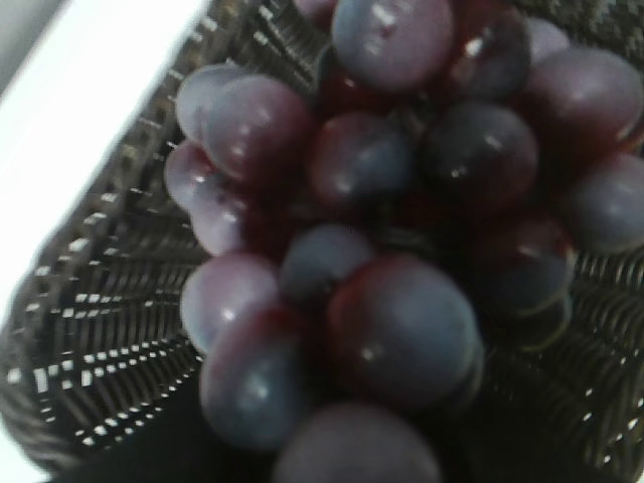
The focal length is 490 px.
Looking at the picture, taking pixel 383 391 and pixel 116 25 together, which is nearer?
pixel 383 391

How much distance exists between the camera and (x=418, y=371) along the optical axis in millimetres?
69

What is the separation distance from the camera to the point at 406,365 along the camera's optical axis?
6.9cm

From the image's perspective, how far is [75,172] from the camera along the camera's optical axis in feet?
0.93

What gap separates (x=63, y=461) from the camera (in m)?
0.07

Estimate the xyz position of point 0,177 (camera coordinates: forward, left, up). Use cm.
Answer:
(28.8, 18.7, 2.9)

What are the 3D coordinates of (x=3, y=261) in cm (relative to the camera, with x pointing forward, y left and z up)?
(28.3, 18.2, -1.9)

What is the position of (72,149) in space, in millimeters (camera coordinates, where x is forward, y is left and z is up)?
(282, 143, 44)

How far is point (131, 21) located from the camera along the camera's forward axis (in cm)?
27.8

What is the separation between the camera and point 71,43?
28.6 cm

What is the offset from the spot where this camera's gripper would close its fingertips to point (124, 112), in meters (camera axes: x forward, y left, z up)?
(0.160, 0.115, 0.097)

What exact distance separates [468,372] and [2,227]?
0.969 feet

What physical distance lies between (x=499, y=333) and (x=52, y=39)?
0.30 metres

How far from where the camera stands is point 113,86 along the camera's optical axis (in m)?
0.28

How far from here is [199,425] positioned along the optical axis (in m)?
0.07

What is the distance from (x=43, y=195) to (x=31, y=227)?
20 millimetres

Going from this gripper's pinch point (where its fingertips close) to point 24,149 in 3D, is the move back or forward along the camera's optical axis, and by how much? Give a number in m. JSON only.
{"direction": "forward", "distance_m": 0.167}

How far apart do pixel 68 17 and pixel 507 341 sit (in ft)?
0.98

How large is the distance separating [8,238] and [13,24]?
0.13 m

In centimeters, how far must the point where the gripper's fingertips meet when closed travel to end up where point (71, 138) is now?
23.3

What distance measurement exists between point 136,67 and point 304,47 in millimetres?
108

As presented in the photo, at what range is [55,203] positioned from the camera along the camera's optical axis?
11.13 inches

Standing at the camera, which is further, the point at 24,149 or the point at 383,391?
the point at 24,149
